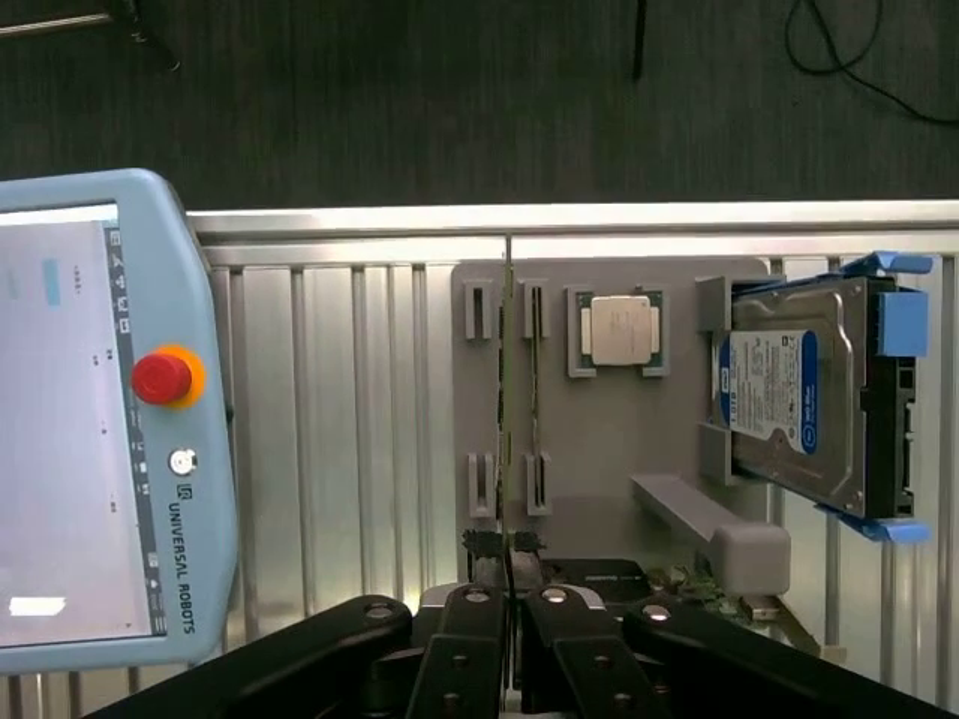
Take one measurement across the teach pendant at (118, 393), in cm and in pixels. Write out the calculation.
Physical size: about 29.6 cm
Edges: (118, 170), (118, 667)
Apparent size = 667 - 170 = 497 px
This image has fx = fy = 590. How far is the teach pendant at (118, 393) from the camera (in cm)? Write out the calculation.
Depth = focal length * physical size / apparent size = 590 * 29.6 / 497 = 35.1 cm
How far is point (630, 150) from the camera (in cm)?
124.0
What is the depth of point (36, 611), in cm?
35.5
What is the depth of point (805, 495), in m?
0.283
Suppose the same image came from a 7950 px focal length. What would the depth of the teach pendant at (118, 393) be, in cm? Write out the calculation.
Depth = focal length * physical size / apparent size = 7950 * 29.6 / 497 = 473.5 cm
